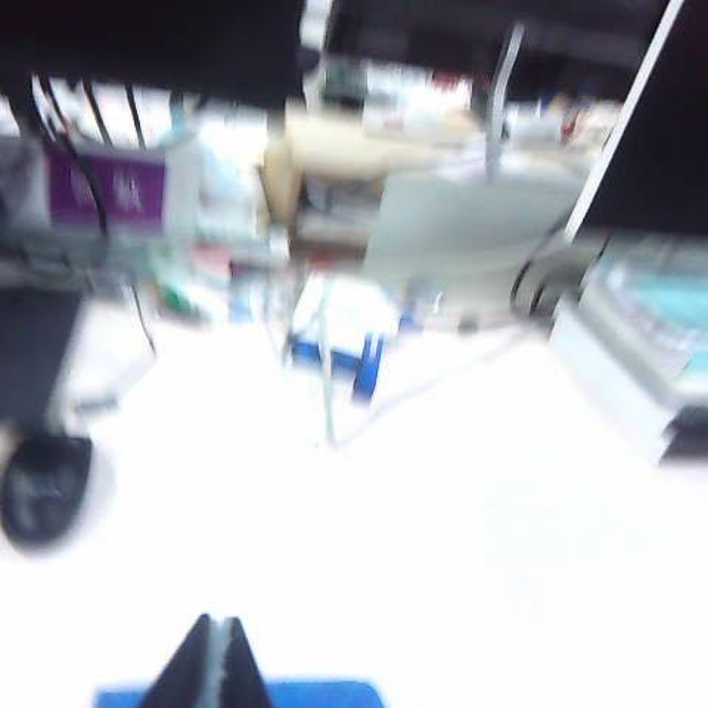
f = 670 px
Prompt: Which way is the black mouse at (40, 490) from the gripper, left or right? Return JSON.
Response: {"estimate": "left"}

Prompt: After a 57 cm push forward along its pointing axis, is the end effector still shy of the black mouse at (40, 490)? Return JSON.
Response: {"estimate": false}

